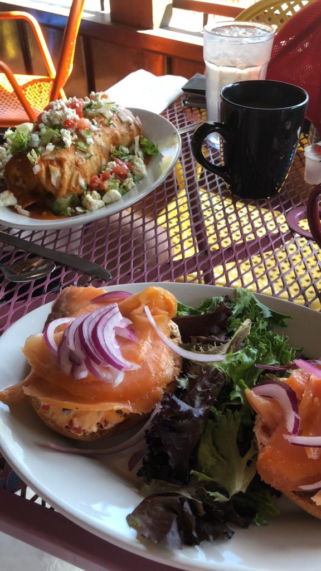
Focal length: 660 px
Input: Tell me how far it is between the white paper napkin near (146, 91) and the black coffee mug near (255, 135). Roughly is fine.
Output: Approximately 371 mm.
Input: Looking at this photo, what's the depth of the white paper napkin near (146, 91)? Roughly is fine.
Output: Approximately 892 mm.
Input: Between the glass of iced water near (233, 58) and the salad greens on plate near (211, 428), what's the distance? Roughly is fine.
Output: About 435 mm apart.
